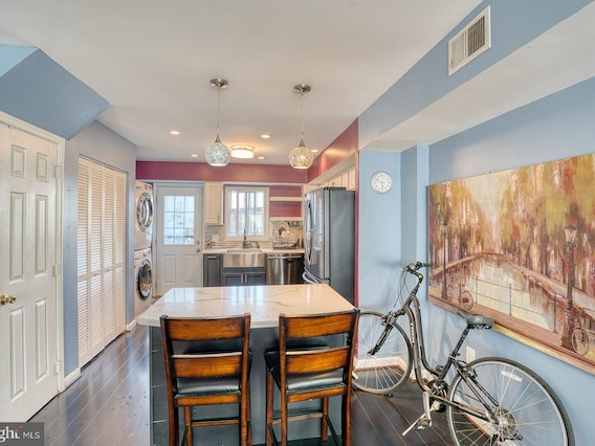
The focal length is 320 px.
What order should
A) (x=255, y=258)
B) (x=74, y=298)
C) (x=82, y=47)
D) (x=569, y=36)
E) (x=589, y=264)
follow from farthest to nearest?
(x=255, y=258) > (x=74, y=298) > (x=82, y=47) > (x=589, y=264) > (x=569, y=36)

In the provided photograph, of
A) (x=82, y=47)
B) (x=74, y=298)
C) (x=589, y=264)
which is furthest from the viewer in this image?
(x=74, y=298)

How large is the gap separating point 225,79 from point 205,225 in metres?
3.93

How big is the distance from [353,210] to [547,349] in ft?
6.48

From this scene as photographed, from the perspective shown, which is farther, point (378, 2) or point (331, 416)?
point (331, 416)

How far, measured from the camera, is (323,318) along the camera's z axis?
1628 mm

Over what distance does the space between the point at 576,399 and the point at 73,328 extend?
3745 mm

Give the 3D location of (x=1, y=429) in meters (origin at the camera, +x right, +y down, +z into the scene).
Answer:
(-1.87, 1.31, 2.10)

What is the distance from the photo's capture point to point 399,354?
3.21 metres

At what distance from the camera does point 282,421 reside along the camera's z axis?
1680 mm

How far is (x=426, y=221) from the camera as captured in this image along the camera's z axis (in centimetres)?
289

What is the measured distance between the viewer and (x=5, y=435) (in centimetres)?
209

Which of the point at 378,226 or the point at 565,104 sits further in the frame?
the point at 378,226

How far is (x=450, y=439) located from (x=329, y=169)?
125 inches

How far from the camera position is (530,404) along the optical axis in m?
1.81

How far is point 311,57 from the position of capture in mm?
2045

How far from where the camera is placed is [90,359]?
3402mm

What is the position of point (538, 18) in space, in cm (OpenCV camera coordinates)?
(90, -76, 117)

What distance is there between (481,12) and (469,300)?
178 centimetres

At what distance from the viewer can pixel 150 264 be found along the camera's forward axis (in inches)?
206

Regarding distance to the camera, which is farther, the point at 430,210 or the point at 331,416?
the point at 430,210

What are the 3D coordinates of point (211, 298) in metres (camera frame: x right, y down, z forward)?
(-0.60, 0.53, 2.27)

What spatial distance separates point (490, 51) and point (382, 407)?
8.16ft
